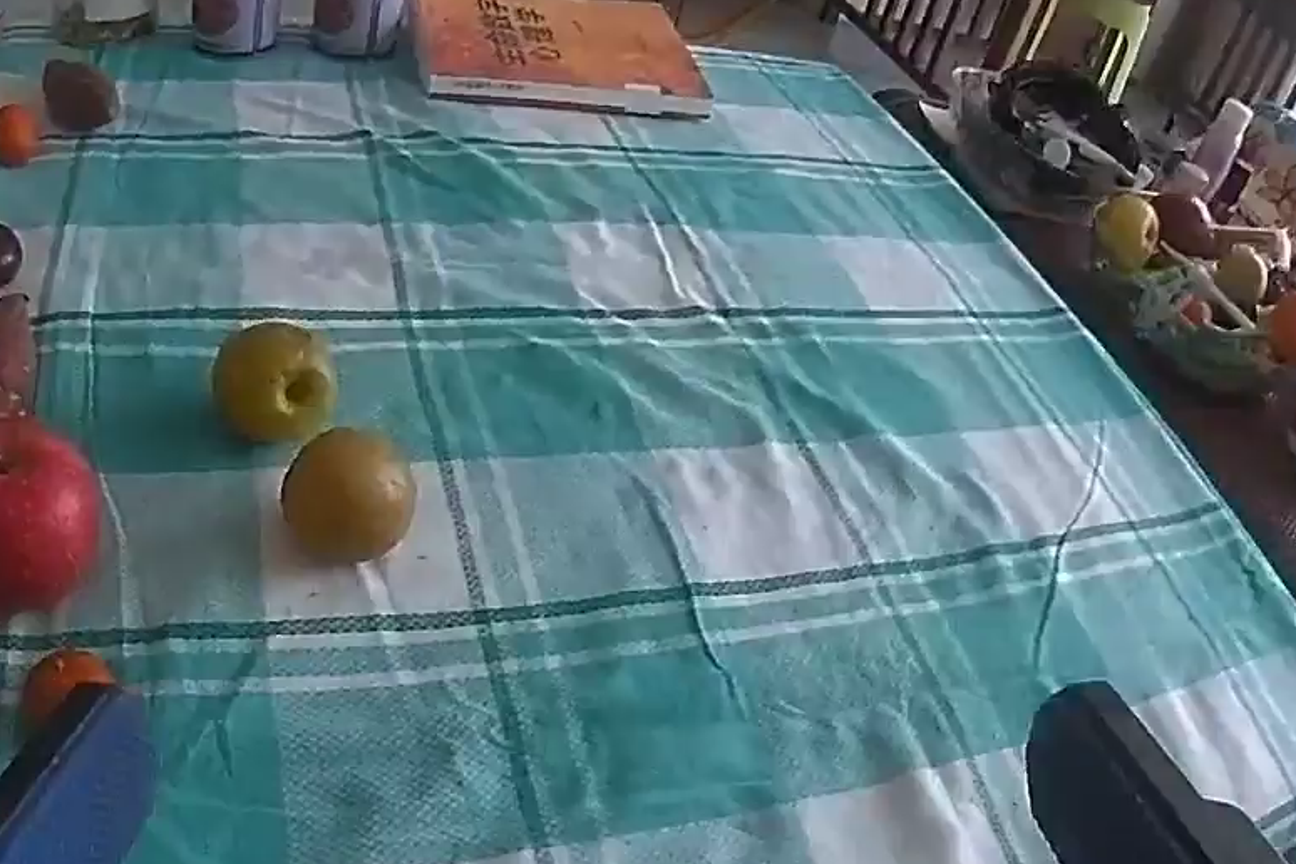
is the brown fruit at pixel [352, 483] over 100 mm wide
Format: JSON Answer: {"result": false}
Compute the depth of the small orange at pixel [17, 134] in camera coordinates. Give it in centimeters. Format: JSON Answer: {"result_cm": 48.9}
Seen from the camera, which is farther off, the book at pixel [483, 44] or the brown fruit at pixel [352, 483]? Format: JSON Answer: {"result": "book"}
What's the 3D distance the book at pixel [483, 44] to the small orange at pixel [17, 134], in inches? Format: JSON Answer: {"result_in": 11.8}
